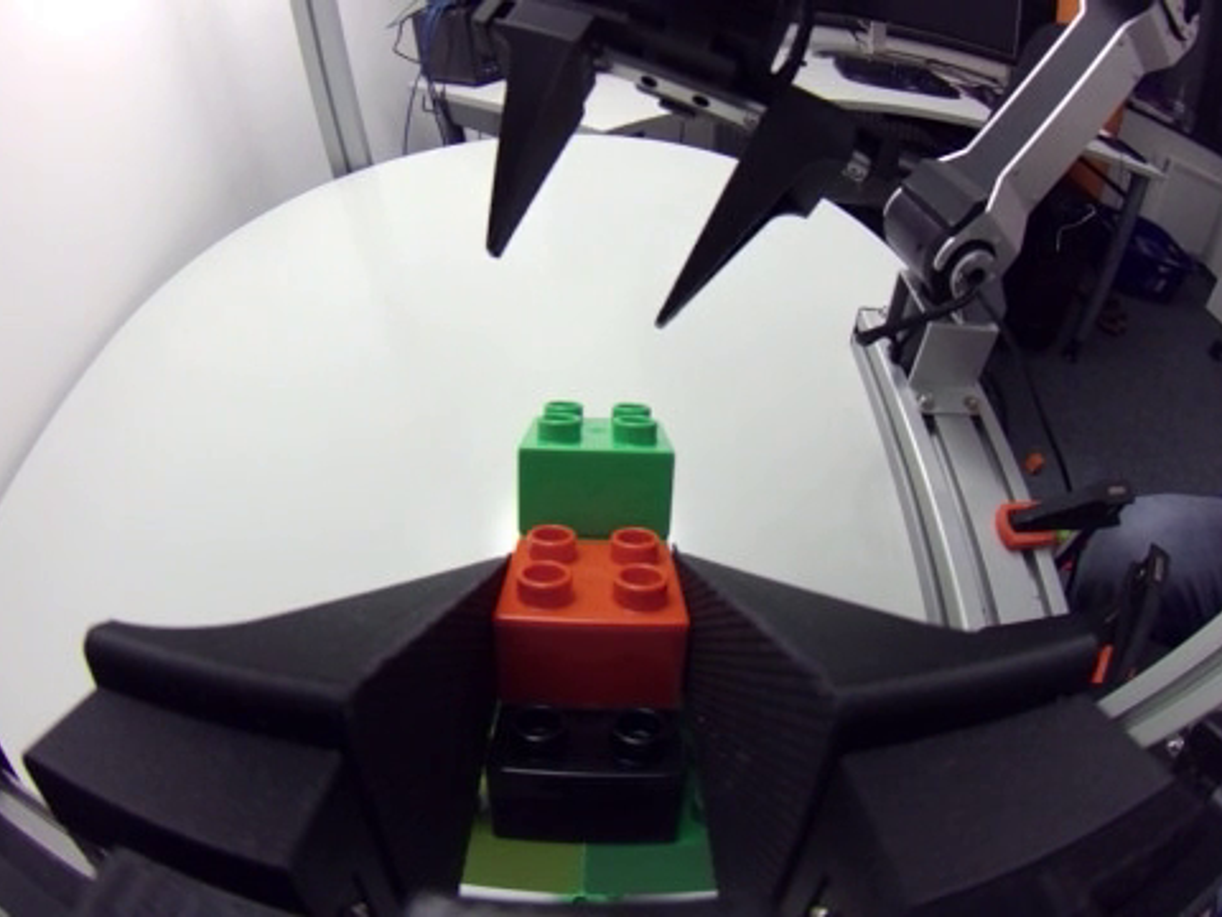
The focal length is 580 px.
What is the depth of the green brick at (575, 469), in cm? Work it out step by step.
True size: about 3.2 cm
Edge pixels: (518, 469), (673, 469)
Size in the image = 673 - 518 = 155 px
Depth = focal length * true size / size in the image = 580 * 3.2 / 155 = 12.0 cm
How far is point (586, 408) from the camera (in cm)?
41.7
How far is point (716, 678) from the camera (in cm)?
6.8
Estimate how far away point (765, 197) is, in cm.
16.1
